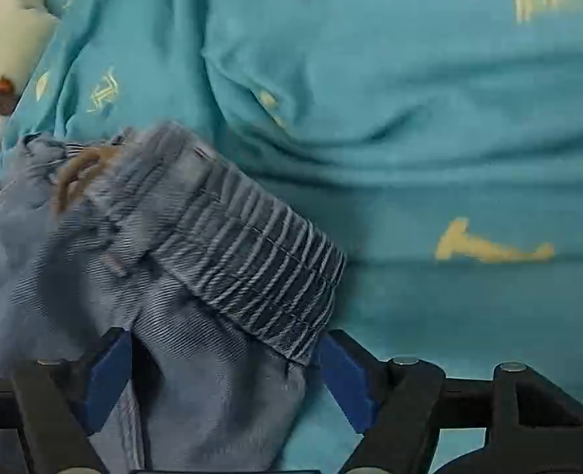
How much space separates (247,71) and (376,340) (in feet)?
0.488

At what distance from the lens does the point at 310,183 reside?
8.46 inches

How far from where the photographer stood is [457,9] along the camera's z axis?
0.182 metres

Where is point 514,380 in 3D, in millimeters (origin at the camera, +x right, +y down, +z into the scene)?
(44, 28, 86)

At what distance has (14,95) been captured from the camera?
516 millimetres

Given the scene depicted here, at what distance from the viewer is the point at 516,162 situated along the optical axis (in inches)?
6.12

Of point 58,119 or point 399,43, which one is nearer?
point 399,43

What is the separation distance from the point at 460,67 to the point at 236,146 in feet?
0.401

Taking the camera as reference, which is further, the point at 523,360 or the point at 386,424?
the point at 523,360

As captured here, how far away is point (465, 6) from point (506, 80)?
4.2 centimetres

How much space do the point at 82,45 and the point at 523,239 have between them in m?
0.456

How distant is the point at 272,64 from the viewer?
0.238m

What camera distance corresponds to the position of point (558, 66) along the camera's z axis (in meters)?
0.149

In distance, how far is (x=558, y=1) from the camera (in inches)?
5.98

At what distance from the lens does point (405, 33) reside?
0.195m

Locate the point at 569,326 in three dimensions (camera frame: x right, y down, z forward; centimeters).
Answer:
(8.8, 2.8, 13.5)

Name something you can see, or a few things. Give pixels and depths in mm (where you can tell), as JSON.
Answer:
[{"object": "elastic waistband", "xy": [247, 243]}, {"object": "teal bedsheet", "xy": [524, 131], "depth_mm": 152}]

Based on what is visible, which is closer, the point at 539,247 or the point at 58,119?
the point at 539,247
